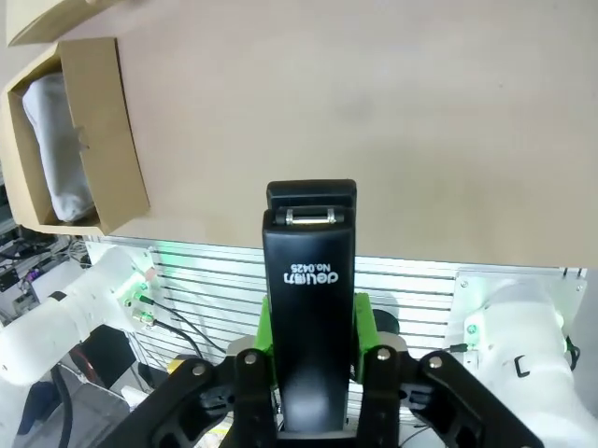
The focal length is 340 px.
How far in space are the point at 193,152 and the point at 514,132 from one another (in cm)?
33.6

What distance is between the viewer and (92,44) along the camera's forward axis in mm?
304

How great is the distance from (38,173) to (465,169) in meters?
0.569

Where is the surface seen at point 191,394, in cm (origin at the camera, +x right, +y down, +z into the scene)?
(-3.2, 4.9, 8.9)

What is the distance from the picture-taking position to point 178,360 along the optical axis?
0.756 metres

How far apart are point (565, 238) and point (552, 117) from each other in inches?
4.92

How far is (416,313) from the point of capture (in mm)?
518

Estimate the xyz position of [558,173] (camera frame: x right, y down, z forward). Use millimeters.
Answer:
(245, -54, 249)

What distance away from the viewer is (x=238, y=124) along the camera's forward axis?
337 millimetres

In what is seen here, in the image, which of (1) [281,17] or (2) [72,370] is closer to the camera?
(1) [281,17]

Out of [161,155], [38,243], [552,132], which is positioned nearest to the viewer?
[552,132]

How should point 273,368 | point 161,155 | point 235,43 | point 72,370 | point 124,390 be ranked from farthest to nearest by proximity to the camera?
point 72,370
point 124,390
point 161,155
point 235,43
point 273,368

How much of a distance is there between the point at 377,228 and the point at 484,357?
0.896ft

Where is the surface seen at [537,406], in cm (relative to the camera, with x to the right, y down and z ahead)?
(26.9, 19.9, 27.3)

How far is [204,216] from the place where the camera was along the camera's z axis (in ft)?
1.313

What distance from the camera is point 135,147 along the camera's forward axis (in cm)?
39.3

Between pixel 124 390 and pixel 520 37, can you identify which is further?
pixel 124 390

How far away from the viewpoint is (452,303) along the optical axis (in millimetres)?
476

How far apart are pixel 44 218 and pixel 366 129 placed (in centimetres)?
48.2

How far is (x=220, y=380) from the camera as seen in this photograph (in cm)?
9.9

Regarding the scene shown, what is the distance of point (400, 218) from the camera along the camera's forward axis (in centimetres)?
32.3

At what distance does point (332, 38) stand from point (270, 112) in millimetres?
95

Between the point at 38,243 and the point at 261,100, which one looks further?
the point at 38,243
